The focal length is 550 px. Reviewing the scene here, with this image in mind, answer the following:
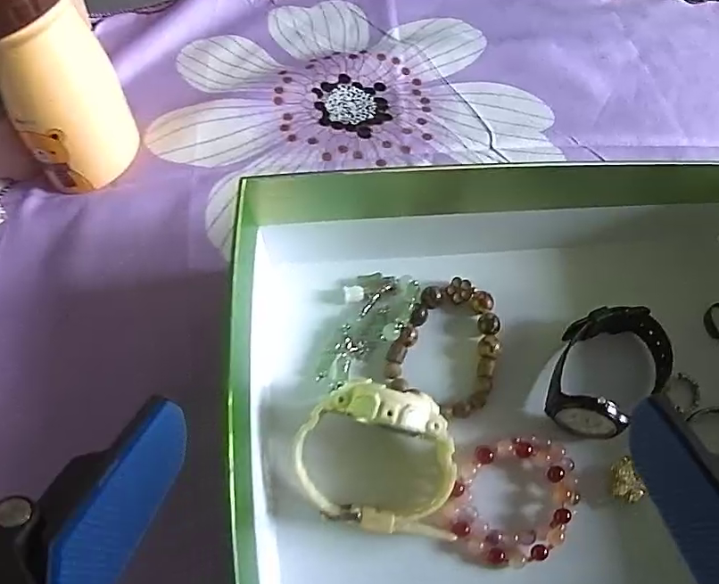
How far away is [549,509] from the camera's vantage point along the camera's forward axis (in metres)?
0.224

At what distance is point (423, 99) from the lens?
33.9 cm

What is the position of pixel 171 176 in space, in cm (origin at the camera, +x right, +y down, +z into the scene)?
(-11.4, -6.7, 31.2)

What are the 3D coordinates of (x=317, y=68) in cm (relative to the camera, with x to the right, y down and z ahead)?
(-3.0, -14.8, 34.3)

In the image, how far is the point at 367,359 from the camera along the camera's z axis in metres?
0.259

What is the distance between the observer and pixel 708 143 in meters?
0.326

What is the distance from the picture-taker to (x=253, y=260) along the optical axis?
0.779 feet

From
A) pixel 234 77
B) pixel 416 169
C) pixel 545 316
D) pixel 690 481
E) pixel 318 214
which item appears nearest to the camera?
pixel 690 481

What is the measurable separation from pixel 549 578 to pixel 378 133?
26.4cm

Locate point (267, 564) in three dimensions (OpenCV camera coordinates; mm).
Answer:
(-38, 109, 197)

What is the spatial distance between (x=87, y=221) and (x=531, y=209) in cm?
24.9

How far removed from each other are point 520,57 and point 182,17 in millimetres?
260

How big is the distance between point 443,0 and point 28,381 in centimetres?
39.8

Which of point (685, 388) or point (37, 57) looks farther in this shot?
point (685, 388)

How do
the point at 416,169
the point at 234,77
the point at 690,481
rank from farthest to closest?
the point at 234,77 → the point at 416,169 → the point at 690,481

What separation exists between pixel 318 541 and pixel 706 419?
20.1 centimetres

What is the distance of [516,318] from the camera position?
268 millimetres

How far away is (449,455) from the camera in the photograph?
21.4 centimetres

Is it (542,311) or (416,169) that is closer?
(416,169)

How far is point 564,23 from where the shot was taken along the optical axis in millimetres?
381

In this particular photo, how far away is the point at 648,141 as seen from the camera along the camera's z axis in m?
0.325

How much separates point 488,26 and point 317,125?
165 mm

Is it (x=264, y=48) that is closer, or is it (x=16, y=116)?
(x=16, y=116)
